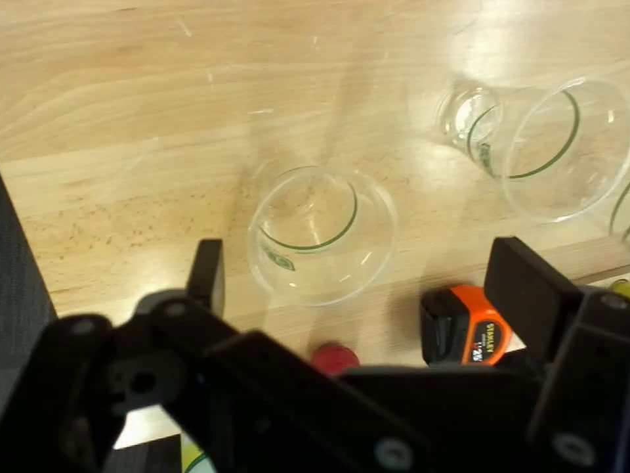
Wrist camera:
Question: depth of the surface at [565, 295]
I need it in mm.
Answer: About 130 millimeters

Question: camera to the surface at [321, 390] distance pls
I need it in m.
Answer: About 0.080 meters

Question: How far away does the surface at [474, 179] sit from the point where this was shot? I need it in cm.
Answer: About 43.9 centimeters

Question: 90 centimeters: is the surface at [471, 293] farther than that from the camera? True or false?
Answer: False

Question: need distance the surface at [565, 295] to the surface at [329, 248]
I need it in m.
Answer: About 0.302 meters

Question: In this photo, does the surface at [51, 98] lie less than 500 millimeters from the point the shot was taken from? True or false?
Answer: True

